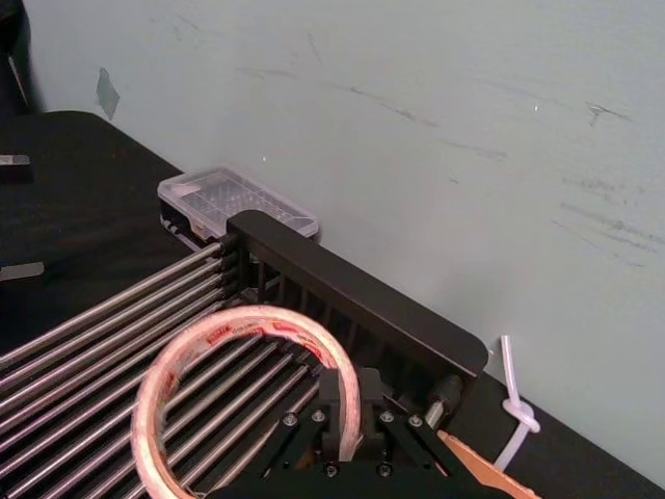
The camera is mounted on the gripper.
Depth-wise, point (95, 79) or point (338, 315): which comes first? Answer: point (338, 315)
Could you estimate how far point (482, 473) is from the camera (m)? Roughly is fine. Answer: 0.25
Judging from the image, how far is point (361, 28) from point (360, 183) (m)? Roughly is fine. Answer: 0.12
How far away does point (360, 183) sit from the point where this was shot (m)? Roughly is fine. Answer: 0.36
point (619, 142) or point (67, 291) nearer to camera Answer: point (619, 142)
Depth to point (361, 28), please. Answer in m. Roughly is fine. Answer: 0.30
